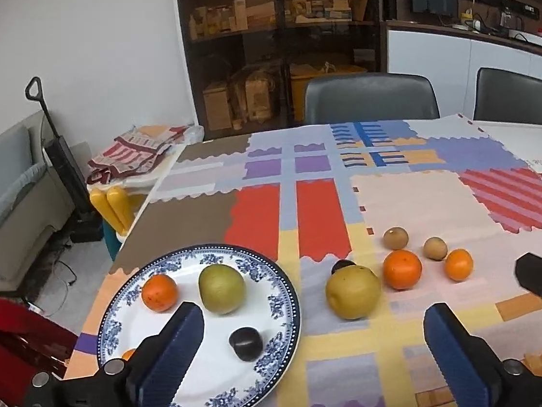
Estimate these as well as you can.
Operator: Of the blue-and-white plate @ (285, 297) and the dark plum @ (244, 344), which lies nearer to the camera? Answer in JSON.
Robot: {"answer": "dark plum"}
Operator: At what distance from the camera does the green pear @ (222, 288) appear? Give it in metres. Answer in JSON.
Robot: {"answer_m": 0.253}
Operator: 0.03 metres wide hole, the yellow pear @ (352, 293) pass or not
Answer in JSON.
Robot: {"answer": false}
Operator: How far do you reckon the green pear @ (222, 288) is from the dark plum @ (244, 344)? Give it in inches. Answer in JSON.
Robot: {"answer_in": 2.2}
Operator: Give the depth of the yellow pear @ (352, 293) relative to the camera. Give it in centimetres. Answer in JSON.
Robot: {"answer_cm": 24.4}
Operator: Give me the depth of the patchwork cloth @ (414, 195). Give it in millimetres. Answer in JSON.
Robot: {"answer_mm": 424}
